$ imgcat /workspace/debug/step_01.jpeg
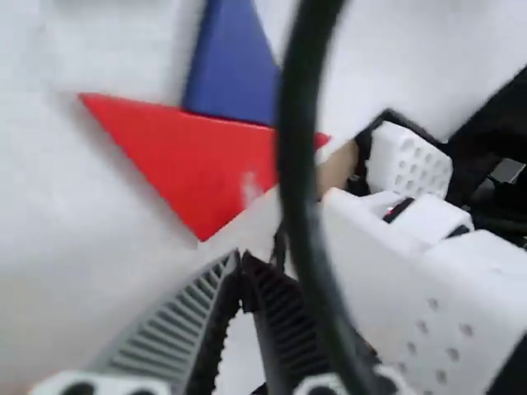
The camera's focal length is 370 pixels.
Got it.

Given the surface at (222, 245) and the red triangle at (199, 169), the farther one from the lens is the surface at (222, 245).
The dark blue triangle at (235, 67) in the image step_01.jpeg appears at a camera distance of 4.8 inches.
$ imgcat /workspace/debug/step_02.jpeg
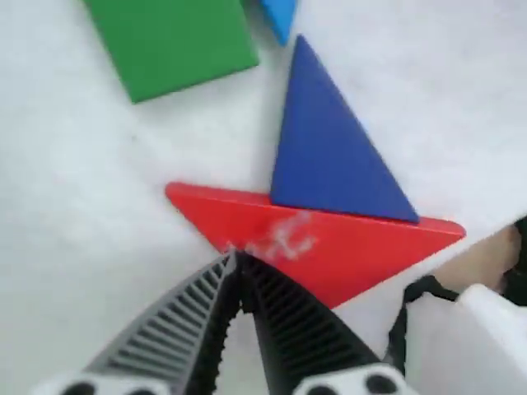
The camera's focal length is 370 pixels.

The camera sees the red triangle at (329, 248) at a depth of 4.8 inches.
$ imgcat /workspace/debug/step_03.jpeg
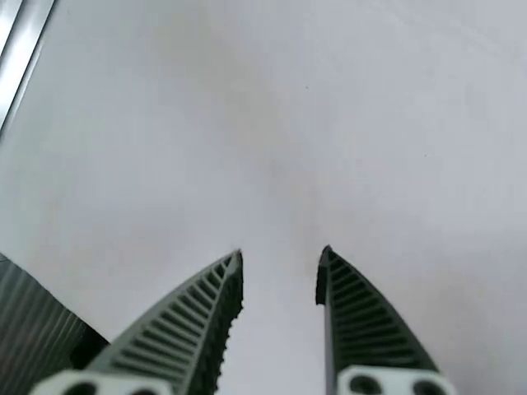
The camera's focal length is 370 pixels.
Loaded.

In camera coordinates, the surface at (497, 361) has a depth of 8.6 inches.
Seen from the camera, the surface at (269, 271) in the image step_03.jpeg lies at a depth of 9.5 inches.
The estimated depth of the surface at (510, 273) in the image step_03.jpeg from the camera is 8.2 inches.
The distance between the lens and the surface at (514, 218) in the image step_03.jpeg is 8.0 inches.
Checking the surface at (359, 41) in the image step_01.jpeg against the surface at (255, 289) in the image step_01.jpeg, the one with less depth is the surface at (255, 289) in the image step_01.jpeg.
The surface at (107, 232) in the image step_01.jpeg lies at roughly 5.3 inches from the camera.
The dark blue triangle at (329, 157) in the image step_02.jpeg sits 4.3 inches from the camera.
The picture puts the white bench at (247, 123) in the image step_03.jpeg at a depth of 9.0 inches.
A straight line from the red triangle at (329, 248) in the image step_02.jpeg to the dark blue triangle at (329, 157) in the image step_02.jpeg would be 1.2 inches long.
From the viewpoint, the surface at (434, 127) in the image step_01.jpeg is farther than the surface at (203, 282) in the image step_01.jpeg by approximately 3.1 inches.
